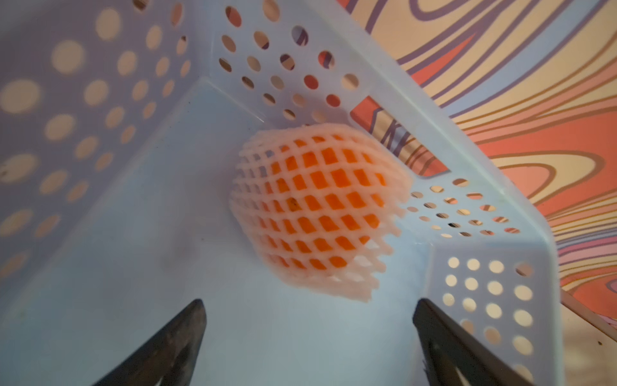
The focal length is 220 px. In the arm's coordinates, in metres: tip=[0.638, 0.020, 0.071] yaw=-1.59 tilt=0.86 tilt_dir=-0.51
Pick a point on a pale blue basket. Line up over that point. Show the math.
Pale blue basket: pixel (101, 274)
Spot straight below the gripper: (274, 294)
Offset right in the image ≈ -0.085 m
Offset up in the image ≈ 0.015 m
Image right, in the arm's axes = (cos(yaw), sin(yaw)) = (cos(-1.59), sin(-1.59)) = (-0.019, -1.000)
Image up, in the arm's axes = (-sin(yaw), cos(yaw)) = (1.000, -0.019)
Move = offset right × image right + offset up × image up = -0.085 × (-0.019, -1.000) + 0.015 × (1.000, -0.019) = (0.017, 0.085) m
New position = tip + move = (0.638, 0.020) + (0.017, 0.085) = (0.655, 0.105) m
Length of the move = √(0.017² + 0.085²) = 0.087 m
Lined up to begin with (within 0.02 m)? 0.087 ≥ 0.02, so no
